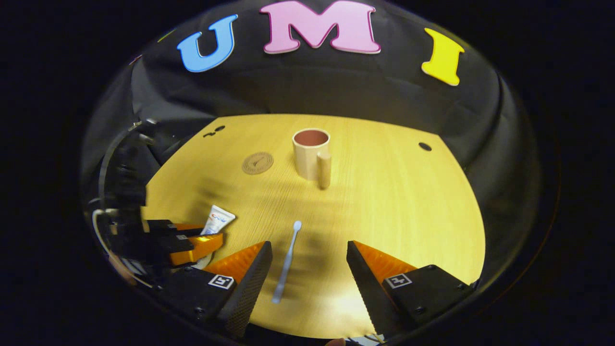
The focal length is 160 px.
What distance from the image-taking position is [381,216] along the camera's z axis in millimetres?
262

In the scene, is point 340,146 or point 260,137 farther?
point 260,137

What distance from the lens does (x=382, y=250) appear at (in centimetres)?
21.5

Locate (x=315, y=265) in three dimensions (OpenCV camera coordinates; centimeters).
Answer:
(1.3, 16.3, 21.2)

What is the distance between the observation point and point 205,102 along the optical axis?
0.538 meters

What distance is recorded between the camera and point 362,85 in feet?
1.273

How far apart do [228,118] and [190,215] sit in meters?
0.582

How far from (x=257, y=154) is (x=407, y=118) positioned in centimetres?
54.6

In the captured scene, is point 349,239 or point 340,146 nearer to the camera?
point 349,239

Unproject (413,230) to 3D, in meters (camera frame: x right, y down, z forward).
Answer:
(0.203, 0.116, 0.229)

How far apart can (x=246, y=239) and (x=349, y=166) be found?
0.293 metres

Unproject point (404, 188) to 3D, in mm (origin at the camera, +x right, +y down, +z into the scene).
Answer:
(218, 29, 300)

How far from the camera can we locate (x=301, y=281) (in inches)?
7.57

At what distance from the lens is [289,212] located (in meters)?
0.289

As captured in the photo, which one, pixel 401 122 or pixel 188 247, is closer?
pixel 188 247

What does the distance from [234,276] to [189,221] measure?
1.071 feet

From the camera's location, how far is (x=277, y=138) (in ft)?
1.569

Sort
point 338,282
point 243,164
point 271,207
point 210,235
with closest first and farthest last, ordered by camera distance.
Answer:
point 338,282, point 210,235, point 271,207, point 243,164

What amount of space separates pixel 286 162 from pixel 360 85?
0.367 meters

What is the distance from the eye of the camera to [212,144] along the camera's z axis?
508 mm

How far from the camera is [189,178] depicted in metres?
0.392

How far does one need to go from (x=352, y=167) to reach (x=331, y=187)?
0.085m

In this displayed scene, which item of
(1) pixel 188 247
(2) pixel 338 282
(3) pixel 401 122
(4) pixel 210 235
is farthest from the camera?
(3) pixel 401 122
